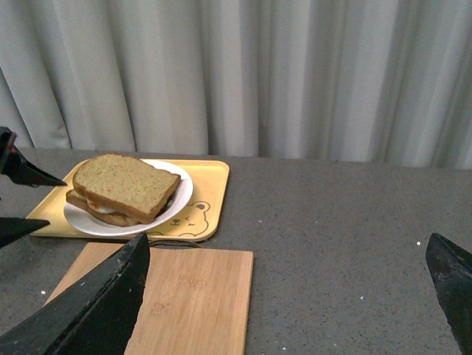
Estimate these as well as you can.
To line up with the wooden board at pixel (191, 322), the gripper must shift left.
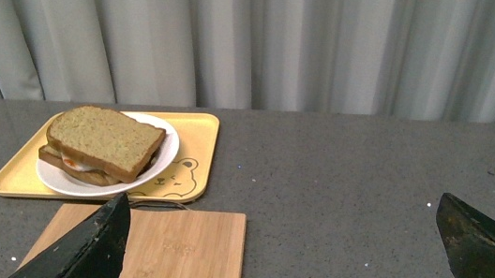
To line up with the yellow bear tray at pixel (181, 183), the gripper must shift left.
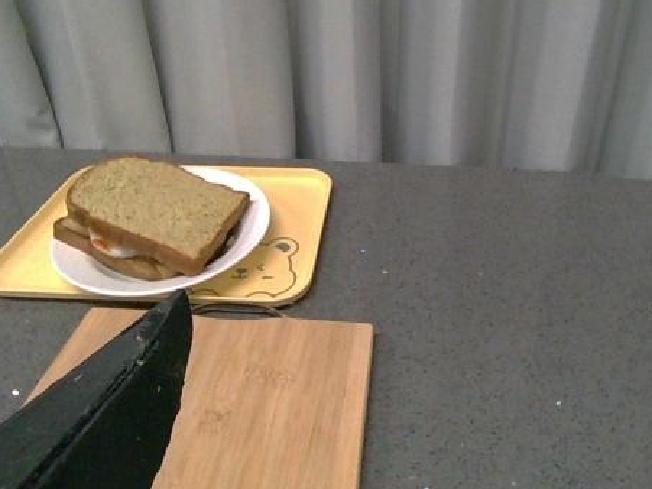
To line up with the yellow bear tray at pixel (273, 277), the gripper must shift left.
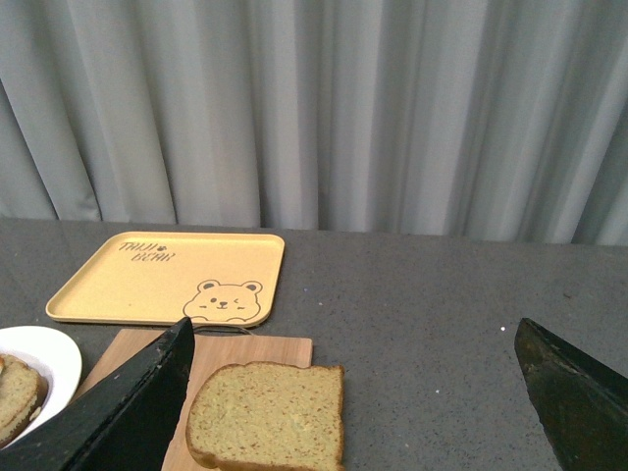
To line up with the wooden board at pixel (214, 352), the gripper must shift left.
